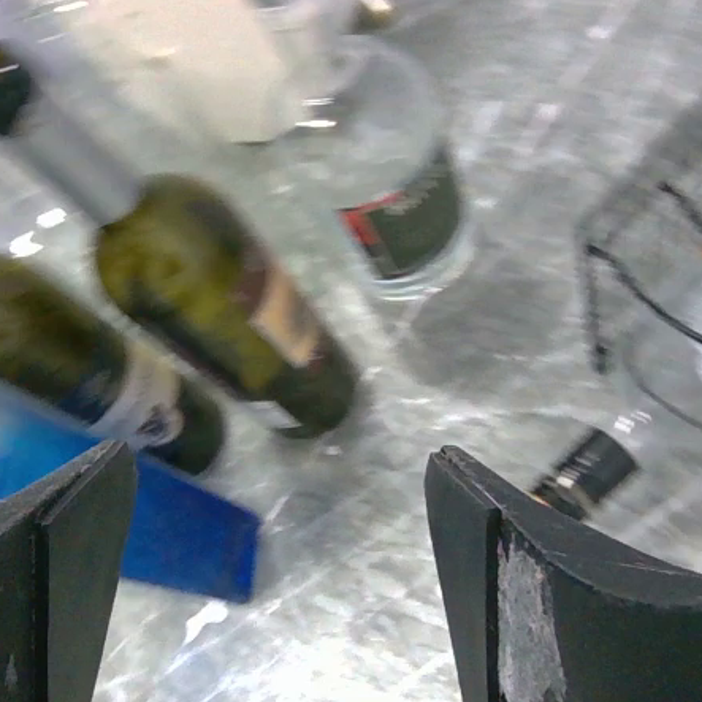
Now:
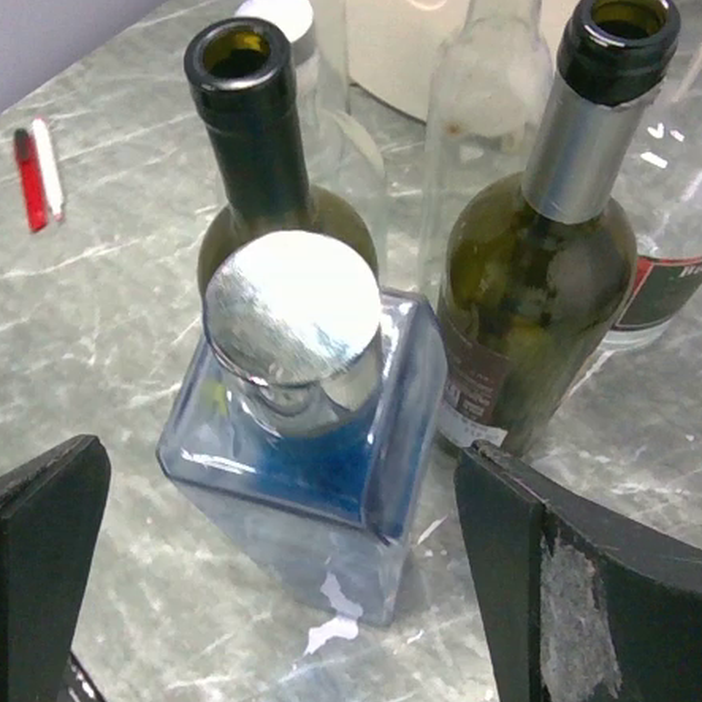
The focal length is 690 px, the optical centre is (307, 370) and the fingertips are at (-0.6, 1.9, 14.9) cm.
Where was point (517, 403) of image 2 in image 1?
[239, 372]
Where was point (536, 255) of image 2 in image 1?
[128, 255]
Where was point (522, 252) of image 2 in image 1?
[115, 258]
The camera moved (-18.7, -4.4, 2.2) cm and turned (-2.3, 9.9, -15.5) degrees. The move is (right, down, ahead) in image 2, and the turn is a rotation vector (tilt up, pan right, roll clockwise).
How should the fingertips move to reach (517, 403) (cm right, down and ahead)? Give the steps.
Match in image 1: (239, 372)
Lens distortion: small
Without the rotation = (239, 372) rotated by (2.3, -9.9, 15.5) degrees = (122, 309)
Shift in x = 122 - 517 = -395 px
Pixels from centre = 122 - 307 = -185 px
Depth = (focal length × move right - pixels from centre × move ahead) / shift = (690 × (-18.7) - (-185) × 2.2) / (-395) = (-12903 - (-407)) / (-395) = -12496 / (-395) = 31.6 cm
Right of the camera = (x - centre x) × depth / focal length = (517 - 307) × 31.6 / 690 = 9.6 cm
Down from the camera = (y - centre y) × depth / focal length = (403 - 370) × 31.6 / 690 = 1.5 cm
Offset = (right, down, depth) - fingertips = (9.6, 1.5, 31.6) - (-0.6, 1.9, 14.9) = (10.2, -0.4, 16.7) cm
Between the fingers? no
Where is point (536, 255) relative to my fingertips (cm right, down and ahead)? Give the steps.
Match in image 1: (128, 255)
Lens distortion: small
Without the rotation = (128, 255) rotated by (2.3, -9.9, 15.5) degrees = (37, 155)
Shift in x = 37 - 536 = -499 px
Pixels from centre = 37 - 307 = -270 px
Depth = (focal length × move right - pixels from centre × move ahead) / shift = (690 × (-18.7) - (-270) × 2.2) / (-499) = (-12903 - (-594)) / (-499) = -12309 / (-499) = 24.7 cm
Right of the camera = (x - centre x) × depth / focal length = (536 - 307) × 24.7 / 690 = 8.2 cm
Down from the camera = (y - centre y) × depth / focal length = (255 - 370) × 24.7 / 690 = -4.1 cm
Offset = (right, down, depth) - fingertips = (8.2, -4.1, 24.7) - (-0.6, 1.9, 14.9) = (8.8, -6.0, 9.8) cm
Between the fingers? no
